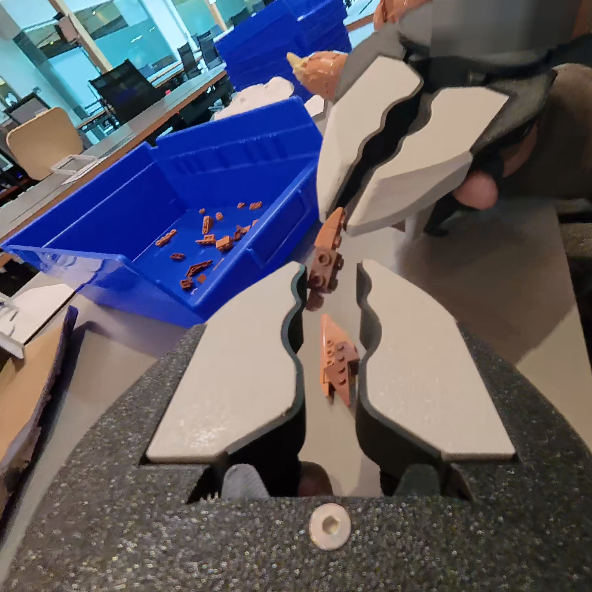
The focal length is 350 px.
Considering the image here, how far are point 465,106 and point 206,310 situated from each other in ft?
0.641

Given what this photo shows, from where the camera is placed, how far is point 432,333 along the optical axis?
87 mm

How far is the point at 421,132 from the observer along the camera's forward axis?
130 millimetres

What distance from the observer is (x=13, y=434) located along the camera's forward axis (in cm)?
32.8

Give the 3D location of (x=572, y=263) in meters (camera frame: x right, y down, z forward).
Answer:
(0.316, -0.038, 0.358)

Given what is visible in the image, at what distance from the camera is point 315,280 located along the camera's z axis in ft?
0.412

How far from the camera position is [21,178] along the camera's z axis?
3219 millimetres

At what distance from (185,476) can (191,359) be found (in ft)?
0.096

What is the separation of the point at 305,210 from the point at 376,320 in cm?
23.4

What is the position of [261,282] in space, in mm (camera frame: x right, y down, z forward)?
(-10, -5, 114)

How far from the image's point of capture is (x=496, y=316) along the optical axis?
0.612ft

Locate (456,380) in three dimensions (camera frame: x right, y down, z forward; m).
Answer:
(0.036, 0.019, 0.074)

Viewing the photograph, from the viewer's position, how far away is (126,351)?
1.127 ft

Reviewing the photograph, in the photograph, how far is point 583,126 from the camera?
0.203 meters

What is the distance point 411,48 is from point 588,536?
19.0 cm

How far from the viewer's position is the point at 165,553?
50mm
